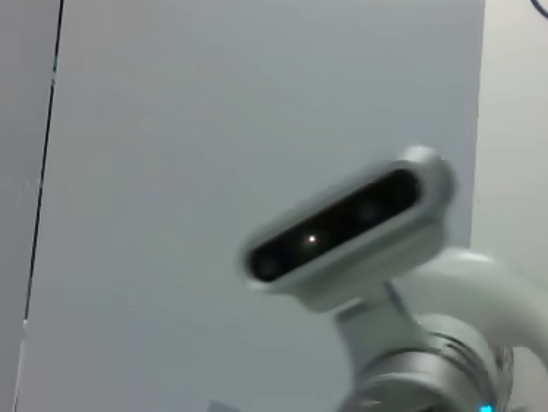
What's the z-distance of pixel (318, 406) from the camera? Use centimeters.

78.8 centimeters

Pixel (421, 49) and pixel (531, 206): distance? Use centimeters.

137.0 centimeters

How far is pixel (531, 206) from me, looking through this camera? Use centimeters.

212.9 centimeters

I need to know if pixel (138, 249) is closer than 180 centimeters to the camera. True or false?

True

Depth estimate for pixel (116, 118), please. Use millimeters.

864 millimeters

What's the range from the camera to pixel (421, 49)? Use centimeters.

84.4 centimeters

